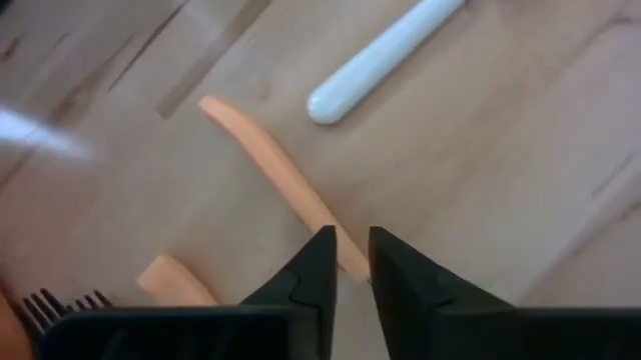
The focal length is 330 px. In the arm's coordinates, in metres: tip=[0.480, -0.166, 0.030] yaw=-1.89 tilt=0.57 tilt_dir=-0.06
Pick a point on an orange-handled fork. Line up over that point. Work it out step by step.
Orange-handled fork: at (270, 164)
Where the gripper would land: (358, 241)
Gap right in the picture ≈ -0.038 m
Gap up in the picture ≈ 0.034 m
Picture right, in the arm's axes = (cos(yaw), sin(yaw)) = (cos(-1.89), sin(-1.89)) = (-0.314, -0.949)
Picture up, in the arm's axes = (-sin(yaw), cos(yaw)) = (0.949, -0.314)
Move = gap right × picture right + gap up × picture up = -0.038 × (-0.314, -0.949) + 0.034 × (0.949, -0.314) = (0.044, 0.025) m
Target = tip + move = (0.480, -0.166) + (0.044, 0.025) = (0.524, -0.141) m
Length of the move = √(0.044² + 0.025²) = 0.051 m
Already lined up (within 0.02 m)? 0.051 ≥ 0.02, so no
